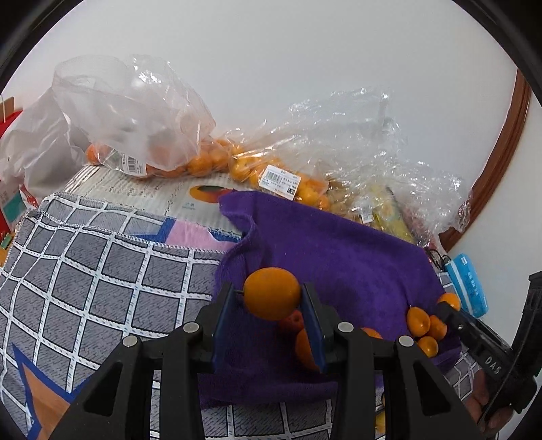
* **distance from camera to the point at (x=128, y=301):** 14 cm
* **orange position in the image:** (x=271, y=293)
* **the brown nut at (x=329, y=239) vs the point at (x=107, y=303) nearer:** Not in view
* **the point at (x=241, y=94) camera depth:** 29 cm
